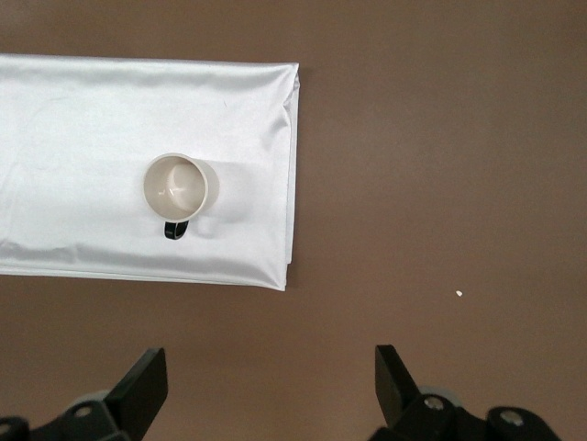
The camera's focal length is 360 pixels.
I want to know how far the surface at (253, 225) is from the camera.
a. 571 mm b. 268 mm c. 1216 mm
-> a.
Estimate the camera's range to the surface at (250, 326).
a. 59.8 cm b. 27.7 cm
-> a.
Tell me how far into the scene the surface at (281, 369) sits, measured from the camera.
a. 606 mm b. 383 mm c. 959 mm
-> a.
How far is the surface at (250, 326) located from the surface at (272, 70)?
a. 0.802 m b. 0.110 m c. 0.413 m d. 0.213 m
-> c.
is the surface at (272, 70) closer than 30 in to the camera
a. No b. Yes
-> b.
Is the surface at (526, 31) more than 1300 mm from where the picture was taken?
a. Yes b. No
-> b.
